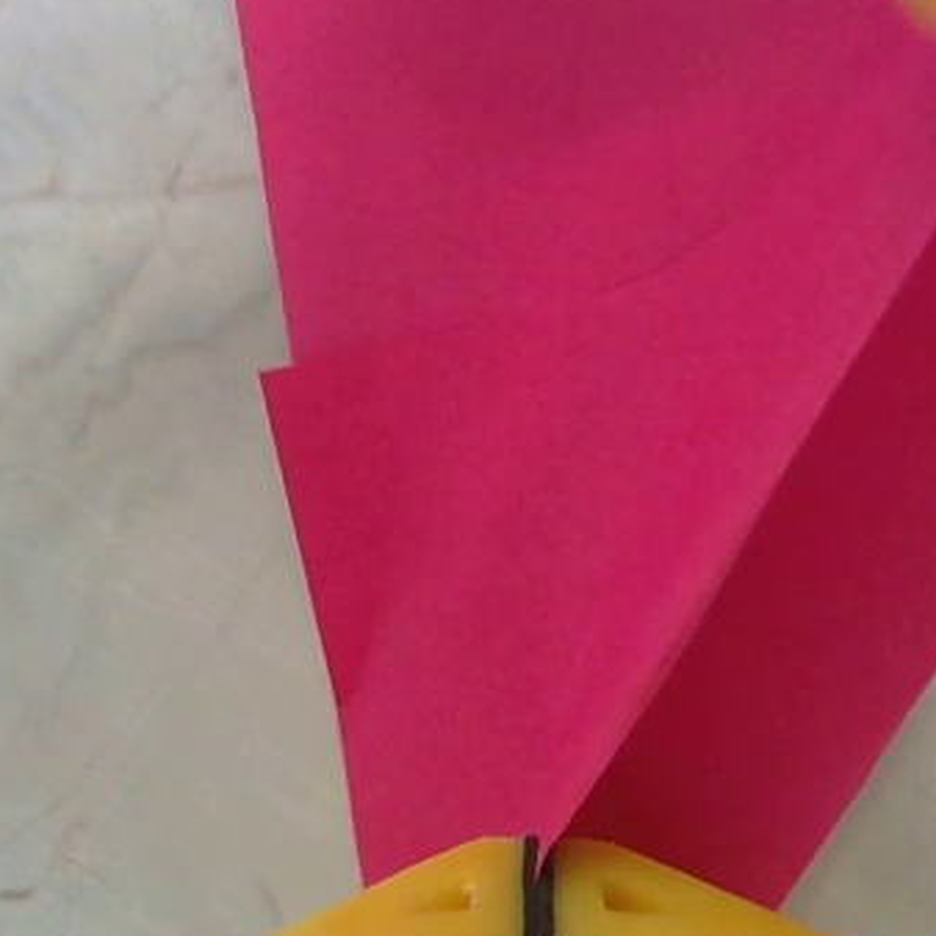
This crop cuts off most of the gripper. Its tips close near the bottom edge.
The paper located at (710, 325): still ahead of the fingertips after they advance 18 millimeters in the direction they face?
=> yes
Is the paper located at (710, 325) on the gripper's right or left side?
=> From what I can see, right.
